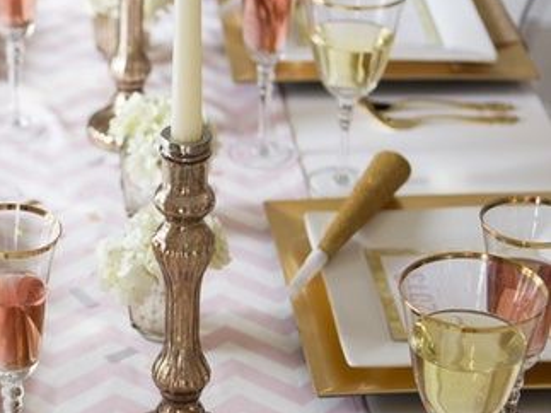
The segment joining the wine glass seen at (x=468, y=366) and the gold charger plate seen at (x=410, y=72) has a length of 2.7 feet.
The distance between the lens and the wine glass seen at (x=468, y=366) is 5.9 feet.
From the viewpoint of this photo, the mercury glass candlestick seen at (x=183, y=340) is 6.3 feet away.
